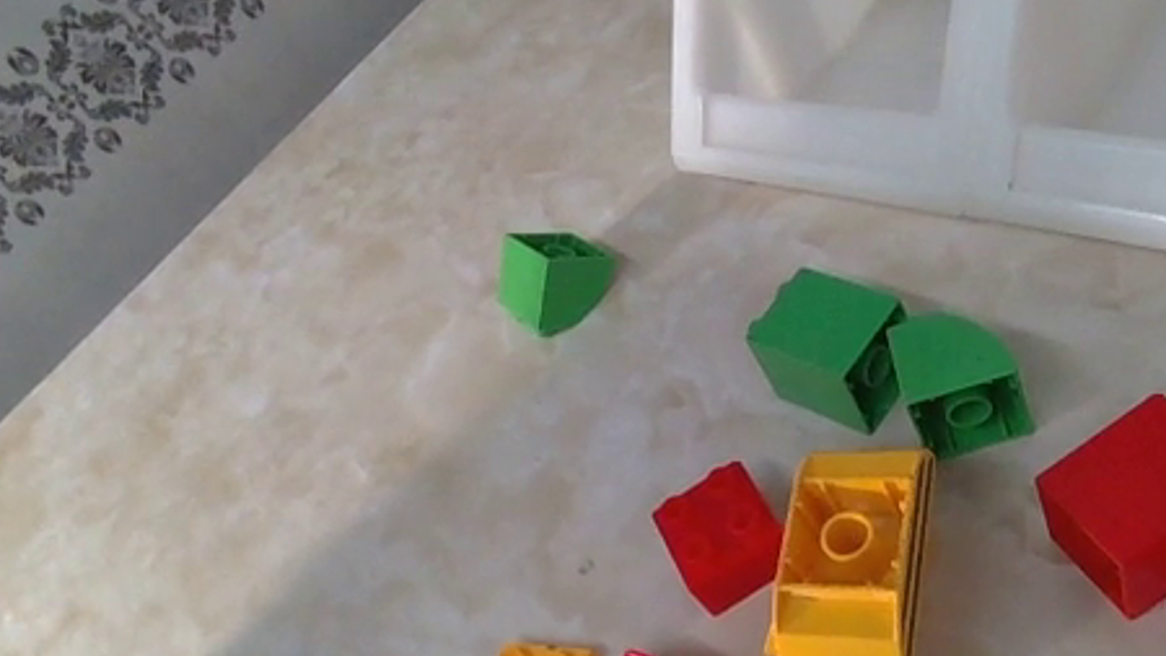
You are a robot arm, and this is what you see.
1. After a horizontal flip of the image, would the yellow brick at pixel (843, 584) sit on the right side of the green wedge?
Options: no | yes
no
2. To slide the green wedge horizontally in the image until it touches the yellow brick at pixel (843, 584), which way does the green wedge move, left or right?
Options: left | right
right
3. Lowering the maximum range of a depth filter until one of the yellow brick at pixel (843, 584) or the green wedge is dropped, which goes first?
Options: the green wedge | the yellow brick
the green wedge
